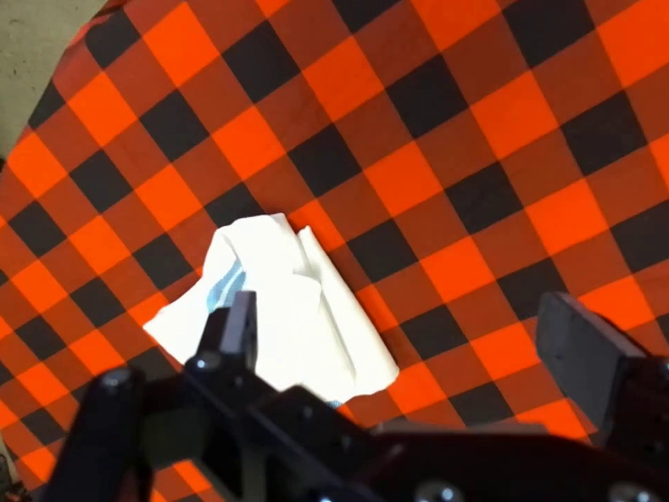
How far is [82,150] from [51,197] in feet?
0.18

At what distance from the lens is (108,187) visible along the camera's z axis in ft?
1.34

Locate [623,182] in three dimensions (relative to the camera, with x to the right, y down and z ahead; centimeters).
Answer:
(19.2, -4.6, 35.7)

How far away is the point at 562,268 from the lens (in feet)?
1.27

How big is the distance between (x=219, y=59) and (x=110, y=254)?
197mm

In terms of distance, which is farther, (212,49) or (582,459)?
(212,49)

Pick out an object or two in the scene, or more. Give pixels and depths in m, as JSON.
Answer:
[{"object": "towel", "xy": [284, 307], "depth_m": 0.418}]

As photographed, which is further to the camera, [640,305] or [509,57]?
[640,305]

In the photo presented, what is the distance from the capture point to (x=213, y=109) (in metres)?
0.37

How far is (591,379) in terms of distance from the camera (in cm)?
13.9

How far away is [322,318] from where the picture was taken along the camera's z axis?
1.369ft

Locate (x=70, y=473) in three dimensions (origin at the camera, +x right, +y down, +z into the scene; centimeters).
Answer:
(-4.3, 3.6, 8.0)

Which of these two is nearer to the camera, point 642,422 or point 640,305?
point 642,422

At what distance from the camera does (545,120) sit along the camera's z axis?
0.35m

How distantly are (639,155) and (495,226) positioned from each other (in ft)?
0.32

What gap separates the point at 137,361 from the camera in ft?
1.57

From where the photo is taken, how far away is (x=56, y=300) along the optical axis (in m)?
0.46

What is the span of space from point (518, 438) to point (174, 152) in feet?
1.15
